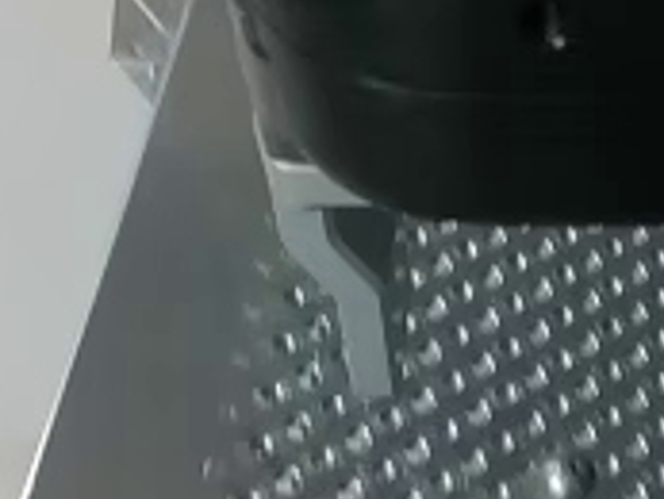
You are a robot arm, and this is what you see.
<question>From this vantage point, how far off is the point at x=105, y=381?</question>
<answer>15.1 inches.</answer>
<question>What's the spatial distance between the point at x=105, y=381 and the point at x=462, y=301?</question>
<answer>5.1 inches.</answer>
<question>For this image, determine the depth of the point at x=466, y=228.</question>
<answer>17.7 inches.</answer>
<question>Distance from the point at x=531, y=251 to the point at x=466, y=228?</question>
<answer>1.1 inches.</answer>
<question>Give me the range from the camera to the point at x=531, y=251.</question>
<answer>17.7 inches.</answer>
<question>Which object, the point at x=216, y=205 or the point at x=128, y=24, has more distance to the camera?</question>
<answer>The point at x=128, y=24.</answer>
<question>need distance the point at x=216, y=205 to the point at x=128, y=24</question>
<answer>4.6 inches.</answer>
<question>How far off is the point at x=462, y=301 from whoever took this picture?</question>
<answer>16.9 inches.</answer>
